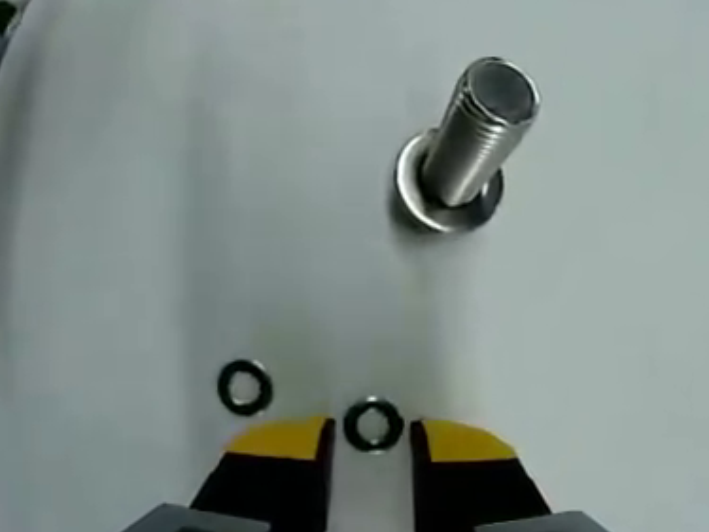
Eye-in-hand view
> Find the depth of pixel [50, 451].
11.9cm
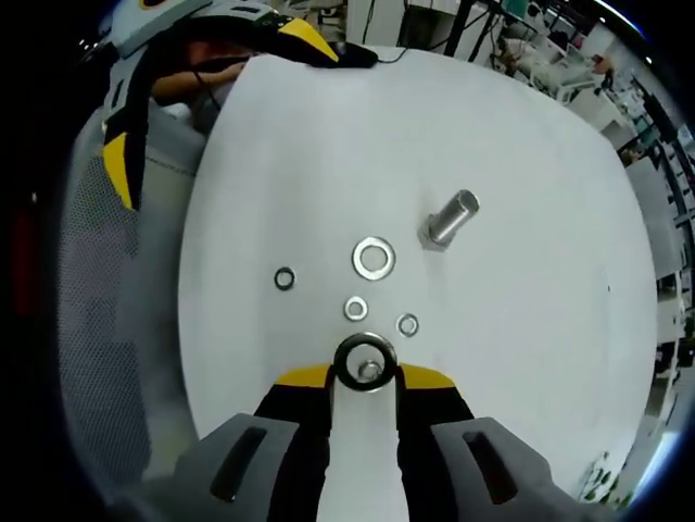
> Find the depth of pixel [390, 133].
22.2cm
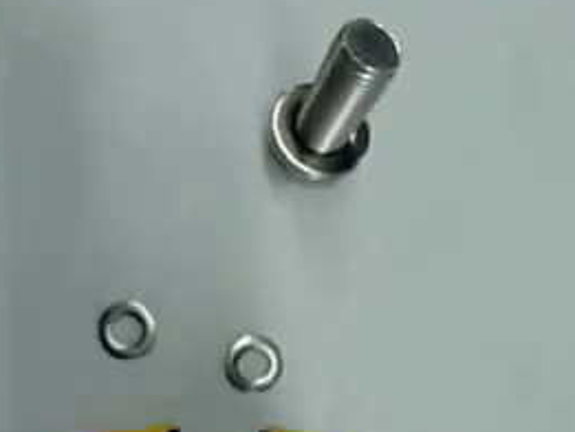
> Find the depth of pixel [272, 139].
16.1cm
